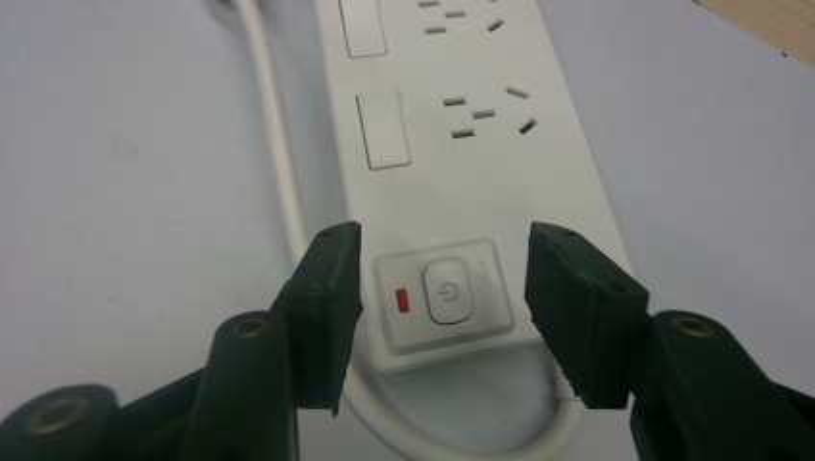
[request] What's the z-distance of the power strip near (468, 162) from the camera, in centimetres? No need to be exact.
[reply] About 14 centimetres.
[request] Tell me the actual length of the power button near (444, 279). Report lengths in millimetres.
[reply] About 18 millimetres.
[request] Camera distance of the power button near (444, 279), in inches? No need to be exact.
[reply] About 5 inches.
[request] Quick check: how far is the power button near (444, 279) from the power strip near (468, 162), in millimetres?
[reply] About 41 millimetres.
